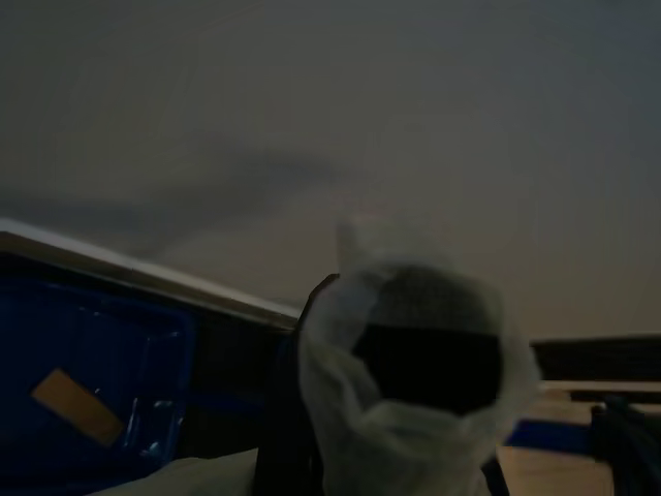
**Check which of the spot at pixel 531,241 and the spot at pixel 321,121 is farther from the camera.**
the spot at pixel 531,241

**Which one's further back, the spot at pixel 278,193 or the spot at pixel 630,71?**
the spot at pixel 278,193

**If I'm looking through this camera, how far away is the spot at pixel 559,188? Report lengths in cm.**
39.8 centimetres

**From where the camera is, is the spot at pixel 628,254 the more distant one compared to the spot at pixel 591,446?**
yes

